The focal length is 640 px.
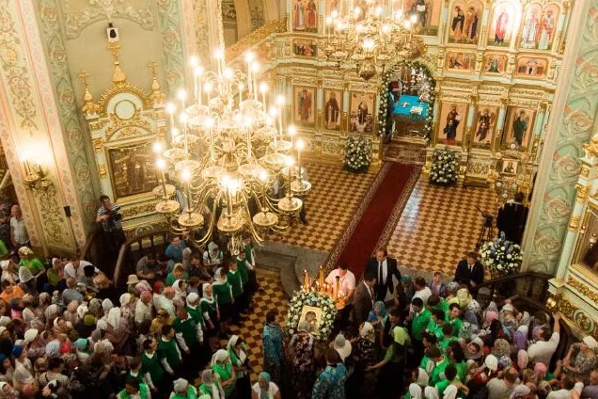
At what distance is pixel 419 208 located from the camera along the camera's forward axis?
14.1 m

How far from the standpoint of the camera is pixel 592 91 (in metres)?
8.77

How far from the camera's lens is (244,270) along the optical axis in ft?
34.0

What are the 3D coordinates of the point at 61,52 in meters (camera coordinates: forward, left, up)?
(10.25, 3.82, 2.33)

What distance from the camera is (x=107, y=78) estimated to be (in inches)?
430

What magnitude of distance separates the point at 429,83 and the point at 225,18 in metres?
5.36

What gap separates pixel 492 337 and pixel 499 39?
8.35 m

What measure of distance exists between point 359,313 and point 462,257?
3607 millimetres

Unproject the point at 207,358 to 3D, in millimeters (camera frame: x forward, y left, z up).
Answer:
(9159, 1359, -2347)

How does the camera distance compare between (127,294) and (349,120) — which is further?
(349,120)

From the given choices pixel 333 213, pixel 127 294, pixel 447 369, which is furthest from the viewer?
pixel 333 213

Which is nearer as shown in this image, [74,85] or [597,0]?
[597,0]

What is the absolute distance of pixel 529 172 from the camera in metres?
15.1

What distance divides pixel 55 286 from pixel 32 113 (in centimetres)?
290

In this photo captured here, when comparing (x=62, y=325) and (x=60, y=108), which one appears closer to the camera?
(x=62, y=325)

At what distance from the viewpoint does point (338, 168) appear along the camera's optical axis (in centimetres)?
1610

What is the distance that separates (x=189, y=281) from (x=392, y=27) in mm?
6338

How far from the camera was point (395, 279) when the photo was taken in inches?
400

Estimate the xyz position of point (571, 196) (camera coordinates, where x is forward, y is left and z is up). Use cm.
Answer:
(945, -396, 2)

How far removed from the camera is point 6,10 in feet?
31.8

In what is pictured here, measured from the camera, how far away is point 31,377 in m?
7.49

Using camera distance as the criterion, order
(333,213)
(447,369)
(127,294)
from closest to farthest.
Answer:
(447,369)
(127,294)
(333,213)

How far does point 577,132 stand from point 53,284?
8.53 meters
